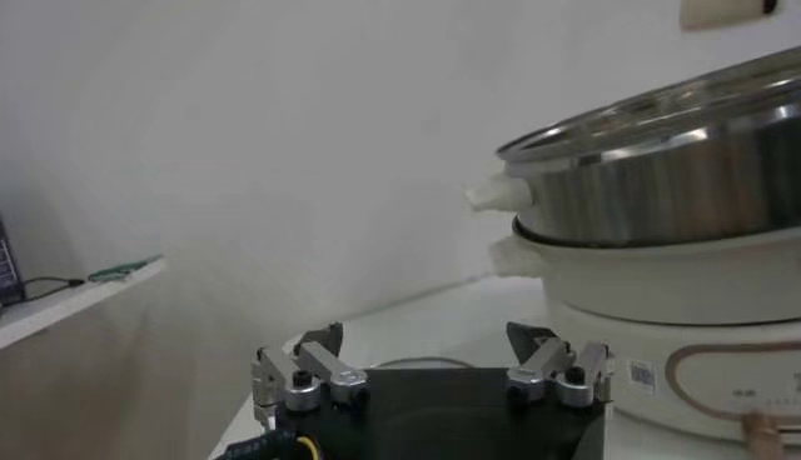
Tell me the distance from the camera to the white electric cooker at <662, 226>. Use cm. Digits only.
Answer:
23.6
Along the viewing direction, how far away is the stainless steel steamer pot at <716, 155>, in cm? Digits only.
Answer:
20.9
